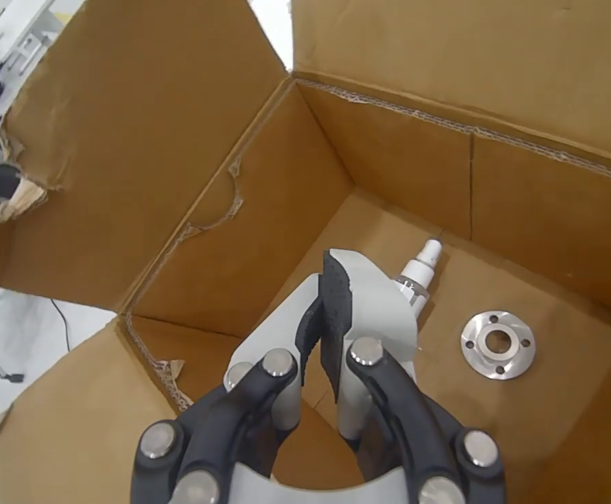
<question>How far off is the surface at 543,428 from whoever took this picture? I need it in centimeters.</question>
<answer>22.3 cm</answer>
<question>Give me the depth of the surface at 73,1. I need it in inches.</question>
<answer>121.8 in</answer>
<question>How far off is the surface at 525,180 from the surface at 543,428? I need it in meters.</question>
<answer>0.191 m</answer>
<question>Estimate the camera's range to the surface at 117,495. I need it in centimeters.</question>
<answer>15.7 cm</answer>
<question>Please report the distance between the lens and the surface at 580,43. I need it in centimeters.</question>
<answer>12.6 cm</answer>
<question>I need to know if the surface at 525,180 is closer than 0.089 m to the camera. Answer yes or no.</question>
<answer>no</answer>
